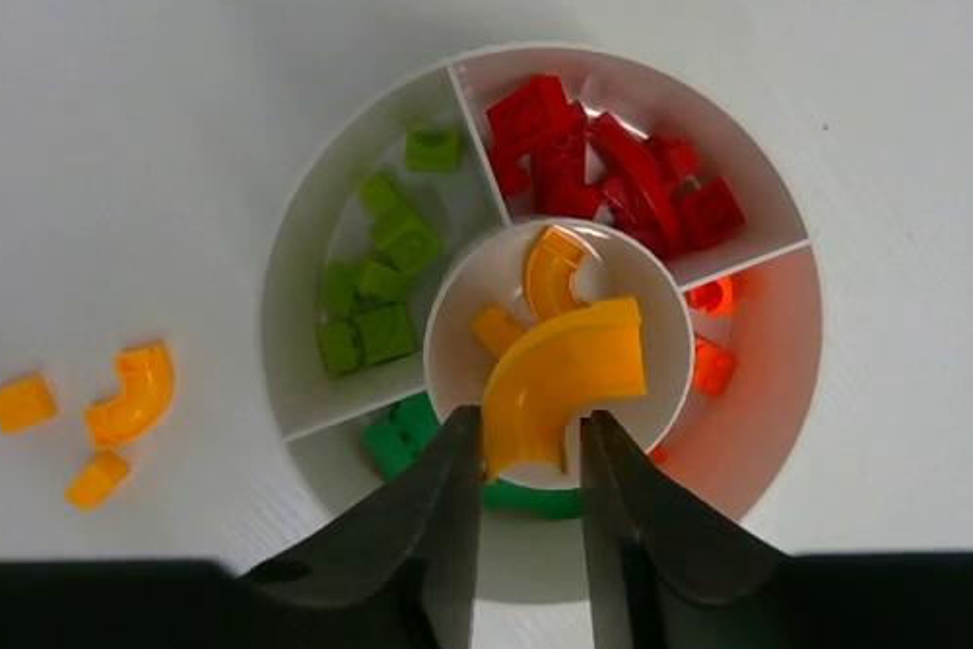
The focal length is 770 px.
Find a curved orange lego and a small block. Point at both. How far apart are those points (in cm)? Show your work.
Curved orange lego: at (123, 418), depth ≈ 27.5 cm
Small block: at (22, 403), depth ≈ 26.9 cm
Offset across the image ≈ 3.4 cm
Depth offset = 27.5 − 26.9 = 0.6 cm
Total distance = √(offset across the image² + depth offset²) = √(3.4² + 0.6²) = 3.5 cm
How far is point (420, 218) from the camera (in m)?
0.245
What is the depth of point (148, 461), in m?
0.283
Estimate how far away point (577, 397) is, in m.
0.150
